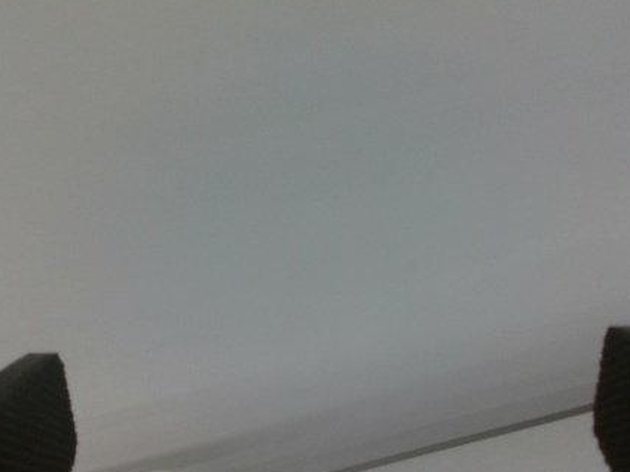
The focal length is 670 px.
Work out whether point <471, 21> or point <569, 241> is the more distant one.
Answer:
point <569, 241>
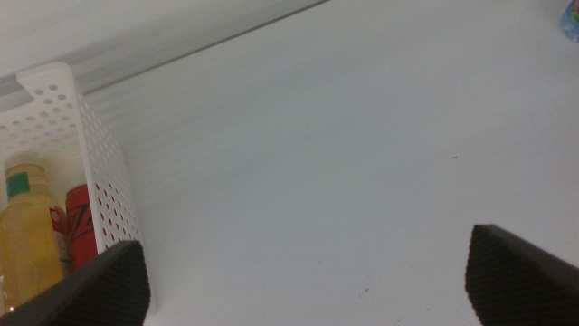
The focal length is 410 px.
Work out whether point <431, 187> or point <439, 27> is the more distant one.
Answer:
point <439, 27>
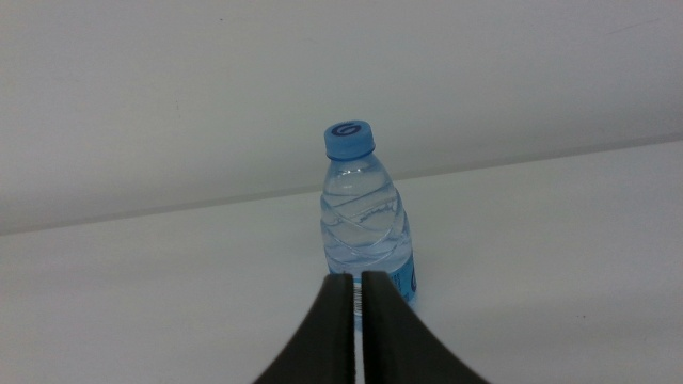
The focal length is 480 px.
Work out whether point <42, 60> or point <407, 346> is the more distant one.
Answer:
point <42, 60>
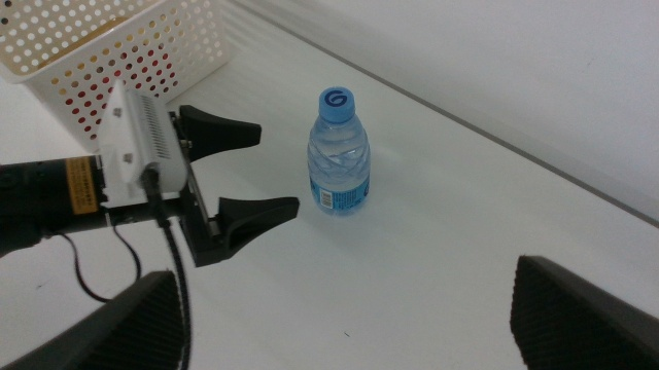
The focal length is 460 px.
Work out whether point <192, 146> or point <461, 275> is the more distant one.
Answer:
point <461, 275>
